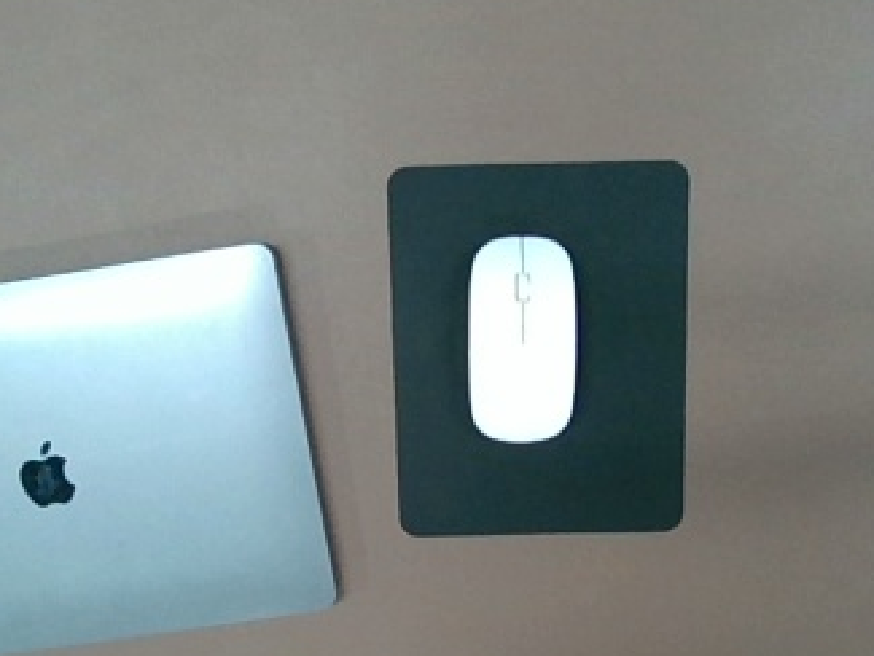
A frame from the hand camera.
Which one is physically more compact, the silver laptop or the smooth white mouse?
The smooth white mouse
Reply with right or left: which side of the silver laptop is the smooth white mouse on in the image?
Right
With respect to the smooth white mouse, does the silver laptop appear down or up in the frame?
Down
